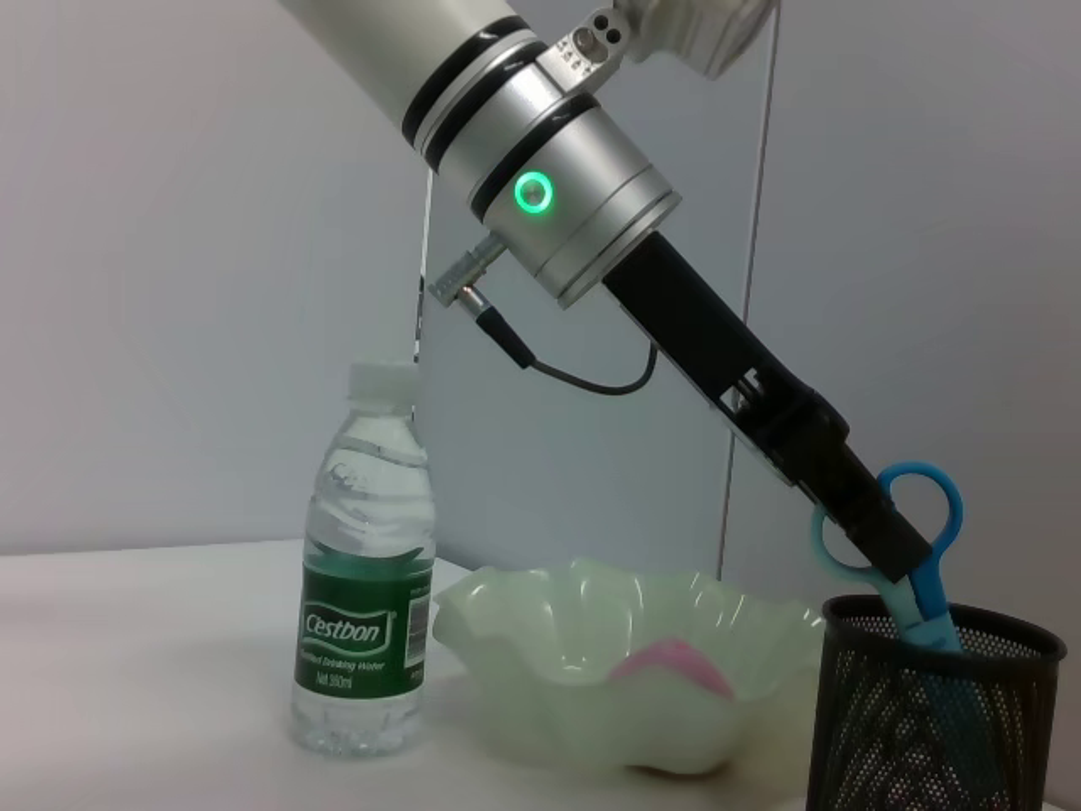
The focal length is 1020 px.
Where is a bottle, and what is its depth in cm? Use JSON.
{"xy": [369, 548], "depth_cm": 45.2}
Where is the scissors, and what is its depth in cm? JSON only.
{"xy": [918, 604], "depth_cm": 35.7}
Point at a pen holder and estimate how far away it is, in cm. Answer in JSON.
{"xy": [929, 730], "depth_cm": 34.2}
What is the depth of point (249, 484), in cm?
87.9
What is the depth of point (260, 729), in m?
0.484
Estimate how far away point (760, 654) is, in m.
0.573
